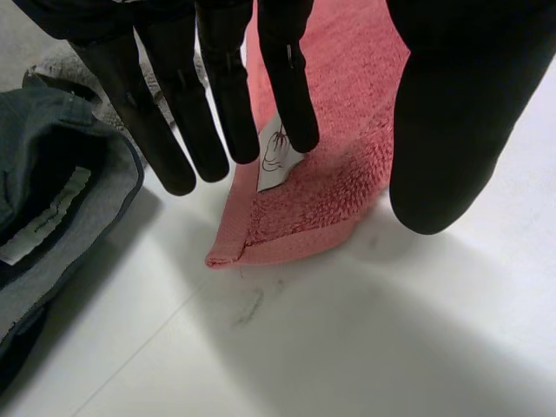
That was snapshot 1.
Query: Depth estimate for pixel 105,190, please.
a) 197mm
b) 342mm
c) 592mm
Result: a) 197mm
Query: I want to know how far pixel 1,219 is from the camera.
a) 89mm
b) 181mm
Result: b) 181mm
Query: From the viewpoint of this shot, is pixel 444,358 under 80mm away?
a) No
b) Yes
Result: a) No
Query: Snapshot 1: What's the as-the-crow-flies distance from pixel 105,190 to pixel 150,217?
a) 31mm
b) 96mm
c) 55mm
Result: a) 31mm
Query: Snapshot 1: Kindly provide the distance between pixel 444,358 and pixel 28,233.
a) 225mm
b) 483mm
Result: a) 225mm
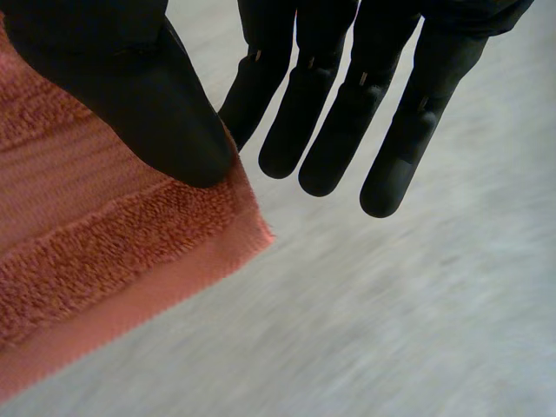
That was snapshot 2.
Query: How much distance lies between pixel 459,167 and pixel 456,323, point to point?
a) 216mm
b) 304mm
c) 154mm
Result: b) 304mm
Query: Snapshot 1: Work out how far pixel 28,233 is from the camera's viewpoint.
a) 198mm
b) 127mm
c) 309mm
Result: a) 198mm
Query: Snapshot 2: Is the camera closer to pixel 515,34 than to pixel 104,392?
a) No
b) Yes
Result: a) No
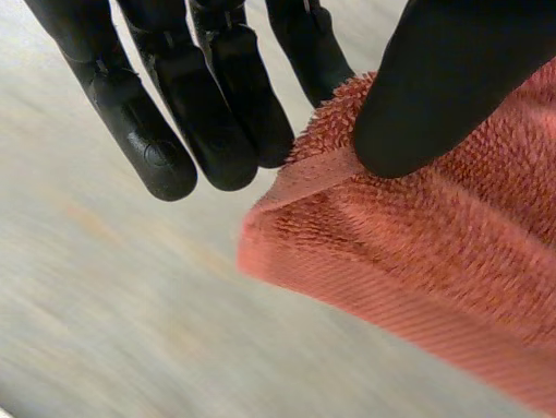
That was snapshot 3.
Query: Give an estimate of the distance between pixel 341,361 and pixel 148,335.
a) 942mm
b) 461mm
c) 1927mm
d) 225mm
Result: d) 225mm
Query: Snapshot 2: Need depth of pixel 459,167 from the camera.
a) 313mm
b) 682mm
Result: b) 682mm
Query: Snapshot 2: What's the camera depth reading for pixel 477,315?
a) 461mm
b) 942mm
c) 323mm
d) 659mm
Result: d) 659mm
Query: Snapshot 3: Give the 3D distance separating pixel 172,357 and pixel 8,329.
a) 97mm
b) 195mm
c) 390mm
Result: b) 195mm
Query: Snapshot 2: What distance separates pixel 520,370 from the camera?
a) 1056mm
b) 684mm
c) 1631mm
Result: b) 684mm
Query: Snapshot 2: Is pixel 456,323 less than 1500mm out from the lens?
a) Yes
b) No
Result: a) Yes
